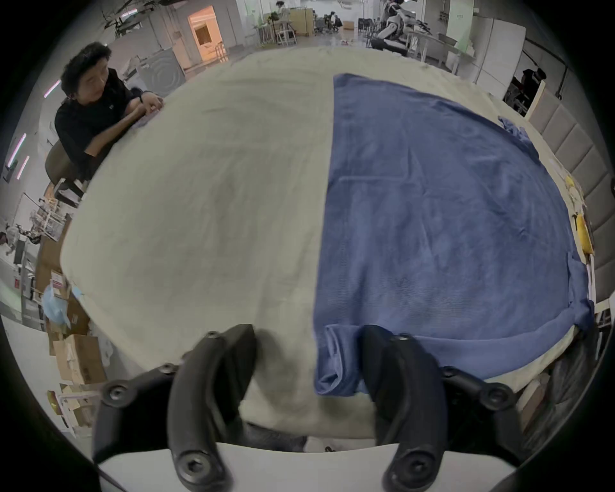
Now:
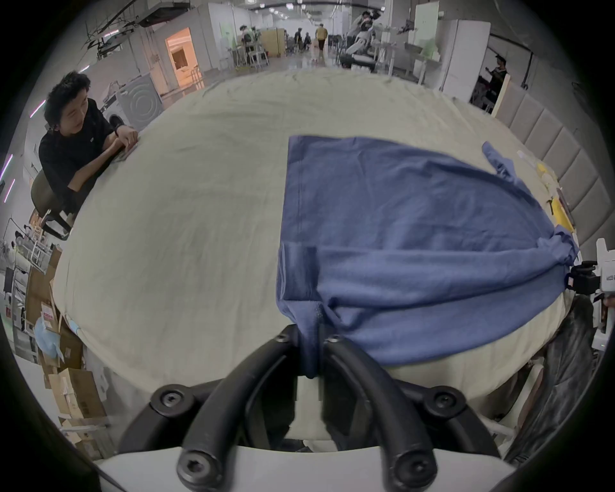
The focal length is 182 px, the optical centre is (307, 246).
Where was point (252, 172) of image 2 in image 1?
[288, 132]
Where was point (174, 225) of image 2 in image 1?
[196, 182]
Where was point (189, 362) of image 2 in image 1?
[200, 337]
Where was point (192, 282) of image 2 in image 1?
[213, 243]
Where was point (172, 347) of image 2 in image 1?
[181, 319]
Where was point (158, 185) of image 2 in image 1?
[180, 145]
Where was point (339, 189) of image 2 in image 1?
[385, 157]
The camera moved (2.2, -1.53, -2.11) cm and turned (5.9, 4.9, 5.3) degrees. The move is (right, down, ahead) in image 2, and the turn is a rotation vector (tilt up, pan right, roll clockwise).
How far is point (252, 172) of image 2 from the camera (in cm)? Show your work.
In image 1: (288, 132)
Lens distortion: too large to triangulate
Estimated depth ≈ 22.0 cm
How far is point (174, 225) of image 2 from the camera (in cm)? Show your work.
In image 1: (196, 182)
Lens distortion: too large to triangulate
Estimated depth ≈ 18.9 cm
